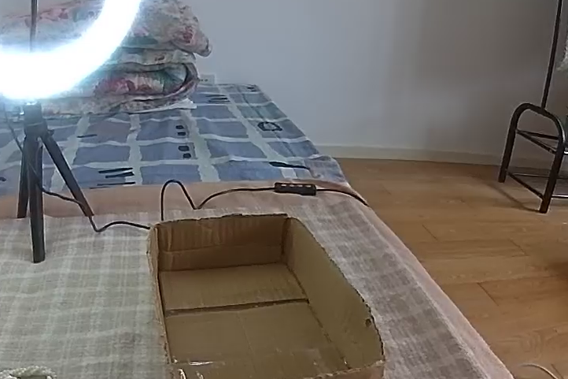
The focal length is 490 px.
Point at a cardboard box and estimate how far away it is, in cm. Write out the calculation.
Location: (273, 343)
Edges: (164, 337), (363, 299)
Size in pixels = √((363 − 164)² + (337 − 299)²) = 203 px
True size ≈ 19.0 cm
Distance from the camera = focal length × true size ÷ size in pixels = 490 × 19.0 ÷ 203 = 45.9 cm
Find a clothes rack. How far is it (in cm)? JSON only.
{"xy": [553, 172], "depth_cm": 158.2}
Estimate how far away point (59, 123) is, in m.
1.209
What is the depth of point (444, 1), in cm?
170.1
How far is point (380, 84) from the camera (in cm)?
186.9
